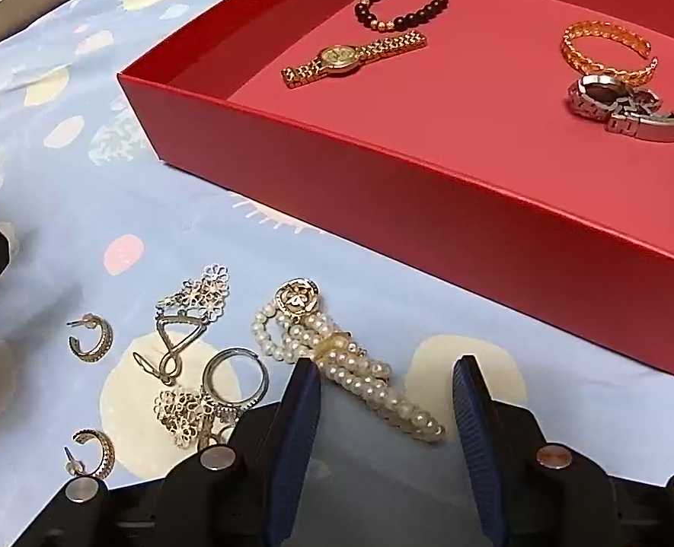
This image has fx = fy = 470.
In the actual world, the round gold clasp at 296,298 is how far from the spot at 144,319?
roughly 5.8 centimeters
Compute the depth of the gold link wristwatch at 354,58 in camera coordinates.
roughly 21.5 centimeters
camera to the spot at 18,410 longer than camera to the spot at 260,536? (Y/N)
Y
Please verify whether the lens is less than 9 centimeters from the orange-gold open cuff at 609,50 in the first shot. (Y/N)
N
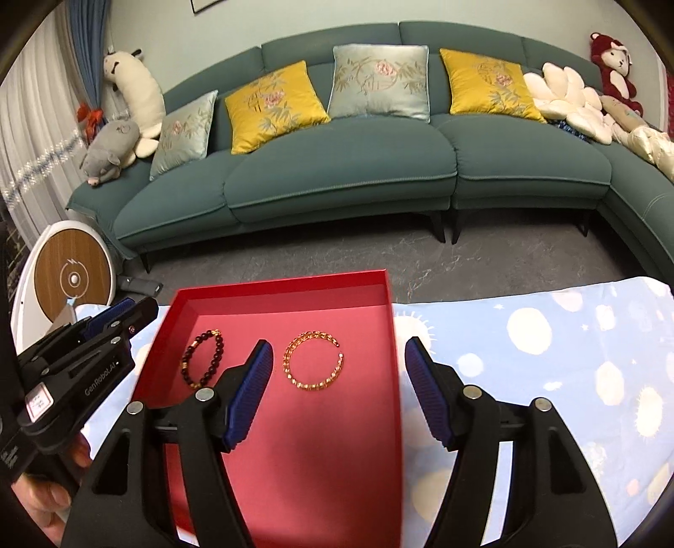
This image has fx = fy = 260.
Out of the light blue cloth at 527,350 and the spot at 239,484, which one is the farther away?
the light blue cloth at 527,350
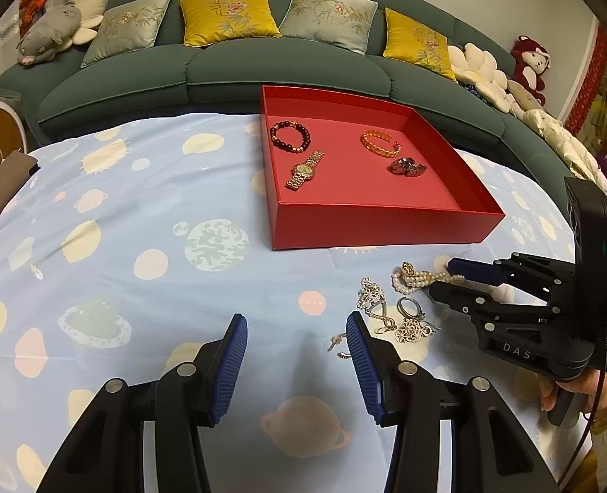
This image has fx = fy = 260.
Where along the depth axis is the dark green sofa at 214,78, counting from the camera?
roughly 65.3 centimeters
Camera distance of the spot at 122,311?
roughly 14.5 centimeters
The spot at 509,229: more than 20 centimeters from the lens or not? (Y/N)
Y
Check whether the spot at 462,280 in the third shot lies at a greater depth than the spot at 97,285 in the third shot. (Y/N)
Y
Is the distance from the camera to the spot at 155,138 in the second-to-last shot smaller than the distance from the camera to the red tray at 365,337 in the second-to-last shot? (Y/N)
N
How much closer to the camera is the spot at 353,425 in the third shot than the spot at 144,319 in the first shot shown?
3.0 centimeters
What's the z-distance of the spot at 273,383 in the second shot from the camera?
roughly 21.9 centimeters
